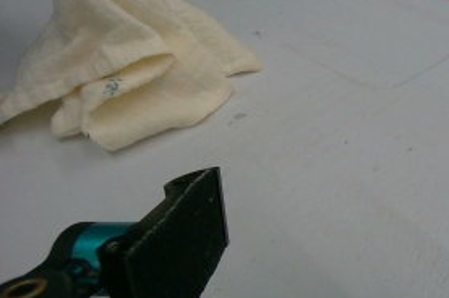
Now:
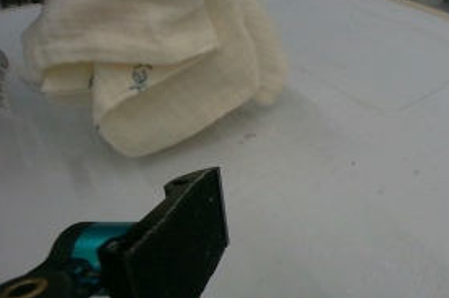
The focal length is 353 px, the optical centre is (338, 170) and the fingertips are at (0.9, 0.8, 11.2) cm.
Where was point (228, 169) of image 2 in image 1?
[219, 150]
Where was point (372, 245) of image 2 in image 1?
[366, 222]
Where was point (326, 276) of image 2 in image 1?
[320, 253]
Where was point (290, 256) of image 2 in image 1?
[284, 235]
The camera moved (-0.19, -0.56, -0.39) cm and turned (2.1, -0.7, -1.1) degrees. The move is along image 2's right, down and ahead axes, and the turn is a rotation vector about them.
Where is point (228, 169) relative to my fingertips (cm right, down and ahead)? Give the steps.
Match in image 1: (219, 150)
Lens distortion: small
With the camera's turn undone = (219, 150) rotated by (-2.1, 0.7, 1.1) degrees = (224, 161)
Parallax in y = 161 - 169 = -8 px, too small to triangulate
Estimated depth ≈ 24.0 cm
Right of the camera = (x - centre x) * depth / focal length = (228 - 338) * 24.0 / 353 = -7.5 cm
Down from the camera = (y - centre y) * depth / focal length = (169 - 170) * 24.0 / 353 = -0.1 cm
Offset = (right, down, depth) - fingertips = (-7.5, -0.1, 24.0) - (0.9, 0.8, 11.2) = (-8.4, -0.9, 12.8) cm
Between the fingers? no
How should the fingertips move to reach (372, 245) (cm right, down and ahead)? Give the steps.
Match in image 1: (366, 222)
Lens distortion: small
With the camera's turn undone = (366, 222) rotated by (-2.1, 0.7, 1.1) degrees = (369, 236)
Parallax in y = 236 - 245 = -9 px, too small to triangulate
Estimated depth ≈ 20.0 cm
Right of the camera = (x - centre x) * depth / focal length = (372 - 338) * 20.0 / 353 = 1.9 cm
Down from the camera = (y - centre y) * depth / focal length = (245 - 170) * 20.0 / 353 = 4.2 cm
Offset = (right, down, depth) - fingertips = (1.9, 4.2, 20.0) - (0.9, 0.8, 11.2) = (1.0, 3.4, 8.8) cm
Between the fingers? no
